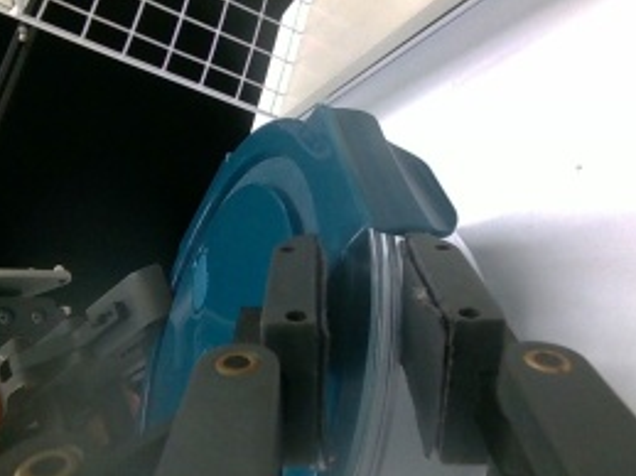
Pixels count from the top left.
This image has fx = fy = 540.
1. I want to know how far point x=187, y=315 is from point x=475, y=8. Report lengths in millimetres. Roughly is fine. Leave out the unit.
174
2. Taking 300 millimetres as the threshold, is point x=475, y=8 beyond it from the camera?
no
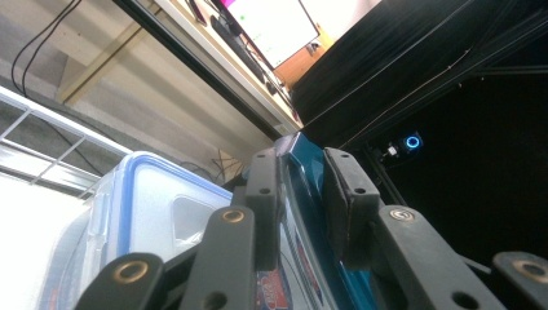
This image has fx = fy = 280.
3. I want to know how far point x=410, y=85 is from point x=74, y=128. Report lengths in millimetres. Roughly is fine. Leave out the unit.
1318
4. Taking 820 millimetres as the threshold, is point x=410, y=85 beyond it from the camera?
yes
